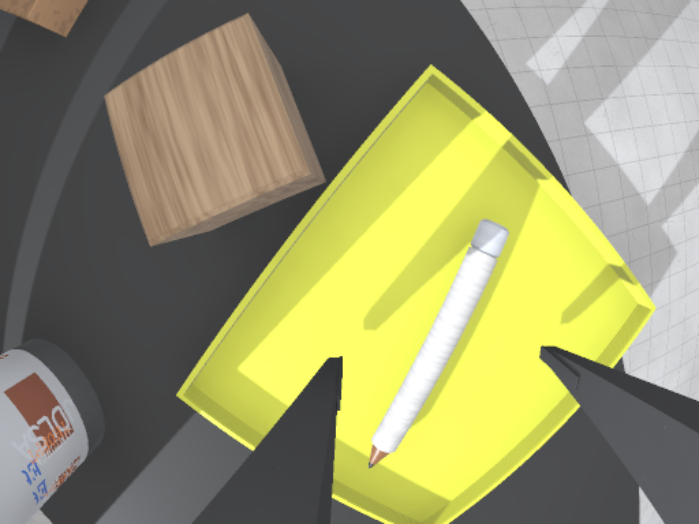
Now determine: the cube @ x=210, y=134 or the tray @ x=396, y=294, which is farther from the camera?
=> the tray
does the camera sit more than 6.4 centimetres from the spot at x=609, y=158
(yes/no)
=> yes
What's the distance to the spot at x=260, y=419 from the camera position? Roughly is fine. Write numbers in words.
=> thirteen centimetres
Estimate the camera's range to the pen @ x=441, y=337. Roughly is fine. Write numbers in words.
=> eleven centimetres
